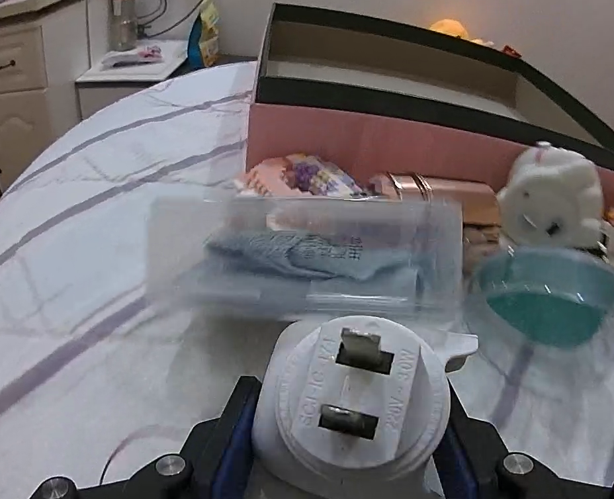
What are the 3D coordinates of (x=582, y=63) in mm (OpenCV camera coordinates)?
(1062, -767, 1221)

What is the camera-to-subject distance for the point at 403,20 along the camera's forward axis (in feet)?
4.019

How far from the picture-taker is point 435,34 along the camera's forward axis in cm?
37.1

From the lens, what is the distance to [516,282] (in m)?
0.141

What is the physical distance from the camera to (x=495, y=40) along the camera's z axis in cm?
123.1

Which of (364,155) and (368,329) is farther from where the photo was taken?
(364,155)

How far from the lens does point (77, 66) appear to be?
39.26 inches

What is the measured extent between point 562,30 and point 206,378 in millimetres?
1663

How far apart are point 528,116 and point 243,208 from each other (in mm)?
373

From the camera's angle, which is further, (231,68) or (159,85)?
(231,68)

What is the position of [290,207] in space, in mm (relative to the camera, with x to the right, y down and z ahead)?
(-5, -13, 123)

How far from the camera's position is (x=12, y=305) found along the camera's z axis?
131mm

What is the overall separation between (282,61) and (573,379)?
0.351 meters

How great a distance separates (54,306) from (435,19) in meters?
1.453

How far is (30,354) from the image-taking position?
119 mm

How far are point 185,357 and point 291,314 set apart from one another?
0.142 ft

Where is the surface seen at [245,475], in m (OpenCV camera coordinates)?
(-0.016, 0.054, 0.088)

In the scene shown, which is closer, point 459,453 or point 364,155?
point 459,453

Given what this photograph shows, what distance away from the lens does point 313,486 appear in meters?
0.092

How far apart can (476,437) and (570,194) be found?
0.432 ft

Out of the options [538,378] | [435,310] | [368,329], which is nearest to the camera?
[368,329]

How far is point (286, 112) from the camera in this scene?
19.0cm

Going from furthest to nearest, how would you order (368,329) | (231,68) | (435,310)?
(231,68) > (435,310) > (368,329)
